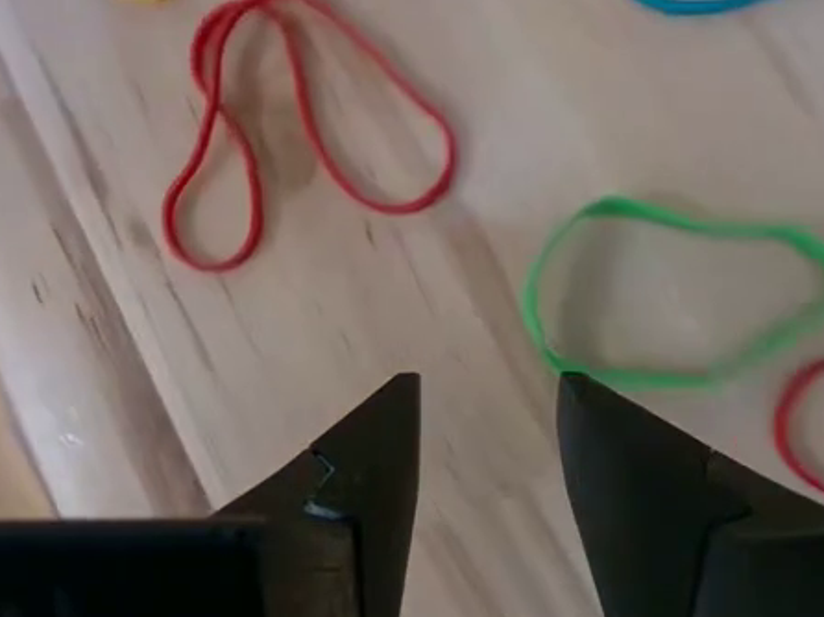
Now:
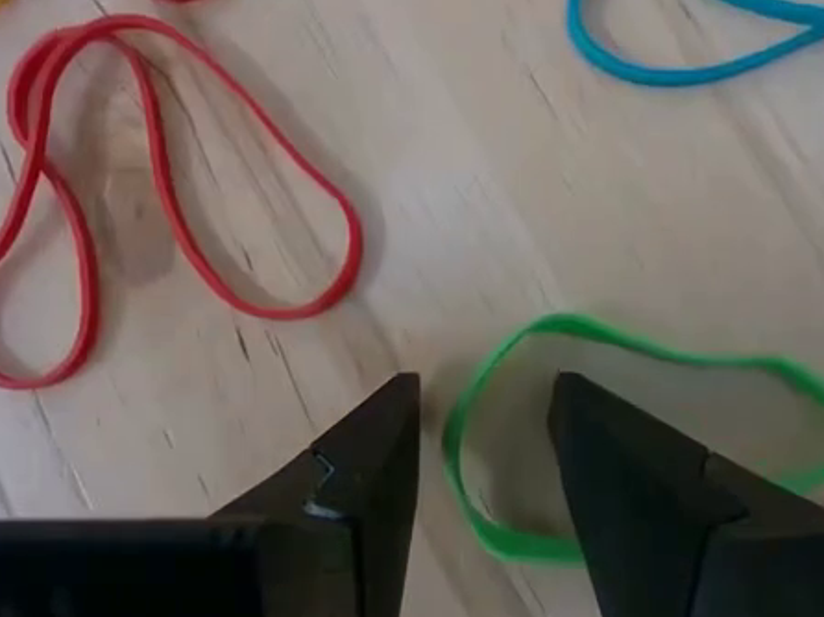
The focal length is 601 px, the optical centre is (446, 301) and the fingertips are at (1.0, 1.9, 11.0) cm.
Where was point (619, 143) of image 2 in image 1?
[658, 62]
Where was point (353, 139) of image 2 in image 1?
[448, 73]
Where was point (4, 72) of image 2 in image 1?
[187, 38]
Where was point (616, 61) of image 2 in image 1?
out of view
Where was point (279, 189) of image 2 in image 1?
[393, 115]
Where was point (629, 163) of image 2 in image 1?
[665, 78]
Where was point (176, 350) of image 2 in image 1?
[321, 238]
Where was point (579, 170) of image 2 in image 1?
[625, 87]
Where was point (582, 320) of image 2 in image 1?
[627, 203]
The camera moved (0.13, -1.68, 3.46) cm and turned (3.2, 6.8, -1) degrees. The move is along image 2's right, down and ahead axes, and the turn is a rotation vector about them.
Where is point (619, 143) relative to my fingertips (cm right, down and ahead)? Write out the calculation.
Match in image 1: (658, 62)
Lens distortion: small
Without the rotation = (658, 62) rotated by (-3.2, -6.8, 1) degrees = (581, 110)
Parallax in x = 581 - 619 = -38 px
Pixels from centre = 581 - 446 = 135 px
Depth = (focal length × move right - pixels from centre × move ahead) / parallax = (601 × 0.13 - 135 × 3.46) / (-38) = (78.13 - 467.1) / (-38) = -388.97 / (-38) = 10.2 cm
Right of the camera = (x - centre x) × depth / focal length = (619 - 446) × 10.2 / 601 = 2.9 cm
Down from the camera = (y - centre y) × depth / focal length = (143 - 301) × 10.2 / 601 = -2.7 cm
Offset = (right, down, depth) - fingertips = (2.9, -2.7, 10.2) - (1.0, 1.9, 11.0) = (1.9, -4.6, -0.8) cm
Between the fingers? no
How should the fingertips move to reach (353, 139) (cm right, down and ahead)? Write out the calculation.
Match in image 1: (448, 73)
Lens distortion: small
Without the rotation = (448, 73) rotated by (-3.2, -6.8, 1) degrees = (381, 109)
Parallax in y = 109 - 139 = -30 px
Pixels from centre = 109 - 301 = -192 px
Depth = (focal length × move down - pixels from centre × move ahead) / parallax = (601 × (-1.68) - (-192) × 3.46) / (-30) = (-1009.68 - (-664.32)) / (-30) = -345.36 / (-30) = 11.5 cm
Right of the camera = (x - centre x) × depth / focal length = (353 - 446) × 11.5 / 601 = -1.8 cm
Down from the camera = (y - centre y) × depth / focal length = (139 - 301) × 11.5 / 601 = -3.1 cm
Offset = (right, down, depth) - fingertips = (-1.8, -3.1, 11.5) - (1.0, 1.9, 11.0) = (-2.8, -5.0, 0.5) cm
Between the fingers? no
